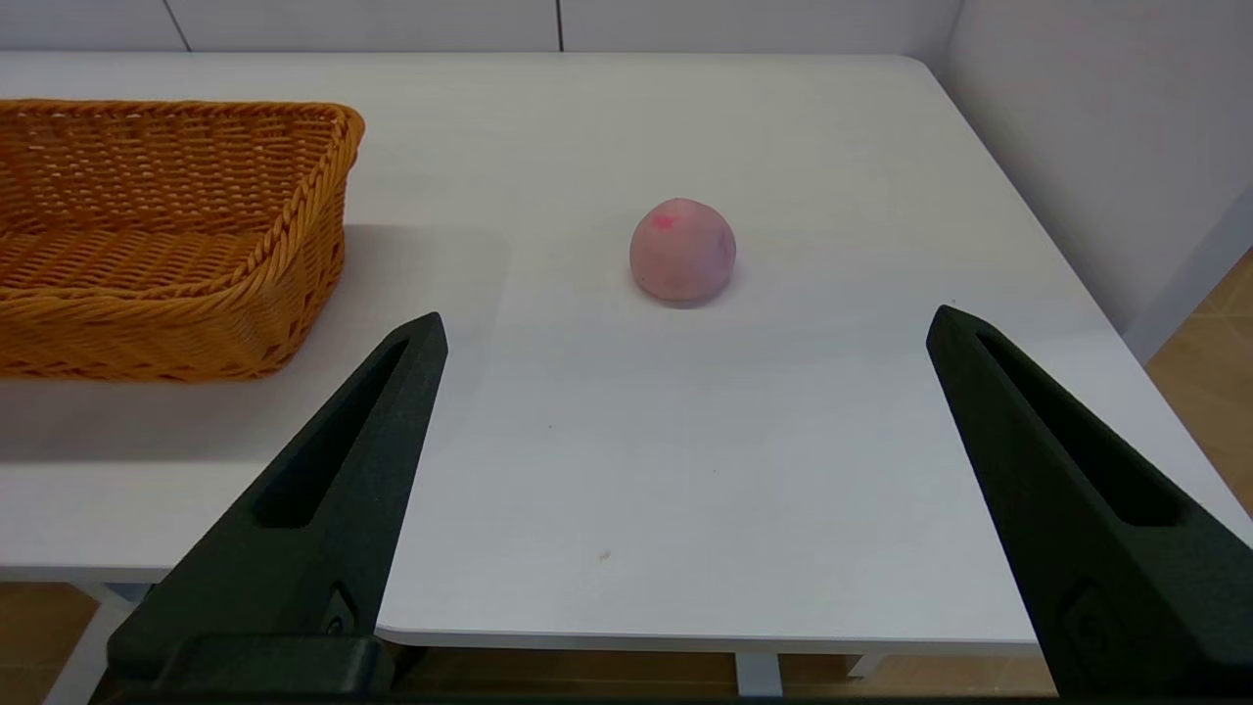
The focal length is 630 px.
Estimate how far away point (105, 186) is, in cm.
40.2
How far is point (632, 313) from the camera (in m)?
0.361
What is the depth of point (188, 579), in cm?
6.8
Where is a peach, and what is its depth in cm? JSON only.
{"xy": [682, 252], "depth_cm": 35.0}
